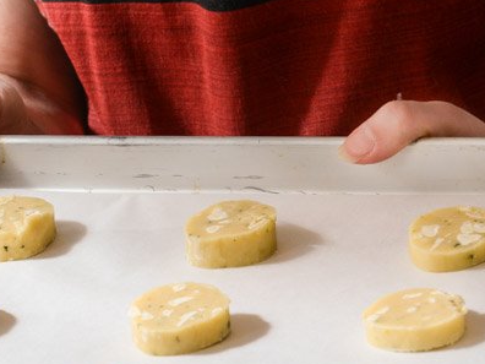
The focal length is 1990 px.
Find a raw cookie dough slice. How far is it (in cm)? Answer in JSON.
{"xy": [179, 319], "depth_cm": 107.3}
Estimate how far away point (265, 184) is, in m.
1.20
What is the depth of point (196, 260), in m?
1.15
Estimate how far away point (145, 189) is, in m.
1.22
